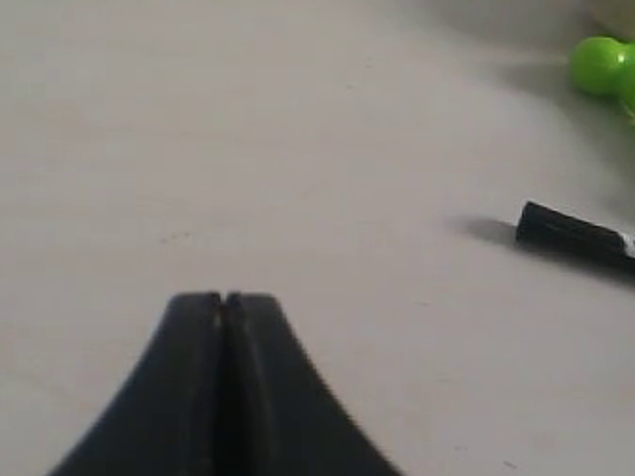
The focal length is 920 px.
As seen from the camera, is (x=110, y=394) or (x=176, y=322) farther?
(x=110, y=394)

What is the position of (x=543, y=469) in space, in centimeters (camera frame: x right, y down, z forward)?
(7.3, 7.5, 32.9)

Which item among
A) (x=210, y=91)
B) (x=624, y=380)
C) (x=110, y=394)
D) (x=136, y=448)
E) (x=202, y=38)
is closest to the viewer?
(x=136, y=448)

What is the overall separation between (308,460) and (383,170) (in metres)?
0.36

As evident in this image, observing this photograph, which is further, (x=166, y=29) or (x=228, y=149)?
(x=166, y=29)

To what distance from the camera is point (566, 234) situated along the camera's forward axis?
0.40m

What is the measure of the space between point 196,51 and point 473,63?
15.4cm

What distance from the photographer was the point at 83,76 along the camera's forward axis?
0.45m

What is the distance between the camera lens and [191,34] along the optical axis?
498mm

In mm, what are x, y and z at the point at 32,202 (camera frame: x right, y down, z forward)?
(-119, -14, 381)

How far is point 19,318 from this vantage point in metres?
0.34

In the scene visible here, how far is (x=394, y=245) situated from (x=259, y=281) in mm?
63

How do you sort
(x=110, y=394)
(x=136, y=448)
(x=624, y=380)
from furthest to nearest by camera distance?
(x=624, y=380)
(x=110, y=394)
(x=136, y=448)

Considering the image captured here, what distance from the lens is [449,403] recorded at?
34.2 cm

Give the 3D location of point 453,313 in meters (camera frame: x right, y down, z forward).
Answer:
(0.052, 0.028, 0.373)

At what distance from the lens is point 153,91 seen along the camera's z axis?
452 millimetres

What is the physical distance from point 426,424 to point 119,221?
0.14 meters

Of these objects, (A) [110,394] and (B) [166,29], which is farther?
(B) [166,29]

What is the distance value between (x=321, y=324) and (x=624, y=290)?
129 millimetres

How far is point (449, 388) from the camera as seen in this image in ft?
1.14

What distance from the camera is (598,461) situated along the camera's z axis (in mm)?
335

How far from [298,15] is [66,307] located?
0.838ft

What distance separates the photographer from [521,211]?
0.41m
